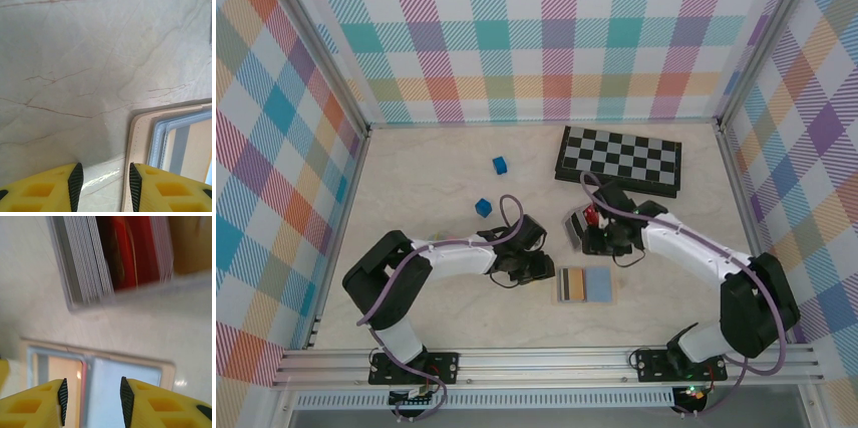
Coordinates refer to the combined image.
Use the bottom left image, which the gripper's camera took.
(1) Tool tip moves 1in along its heading. Still short of the credit cards at column 128, row 255 afterwards? Write 1 for yes and 0 for no.
Solution: 1
(2) Does the ray from the fingers go within 1in of the credit cards at column 128, row 255? Write 1 for yes and 0 for no.
Solution: 0
